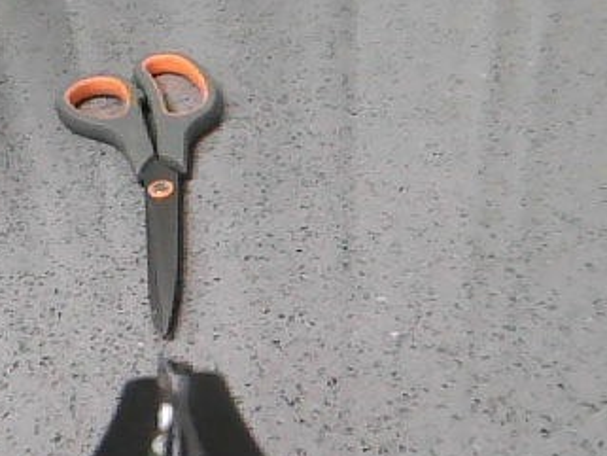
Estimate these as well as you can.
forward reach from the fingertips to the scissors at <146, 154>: 11.3 in
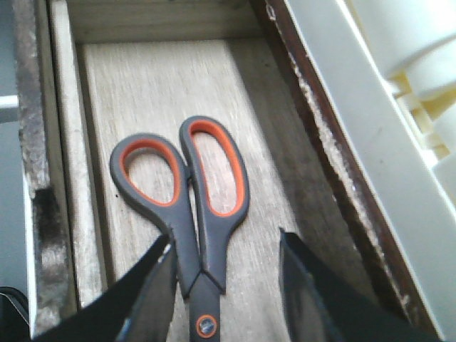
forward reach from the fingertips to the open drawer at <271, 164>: 4.7 in
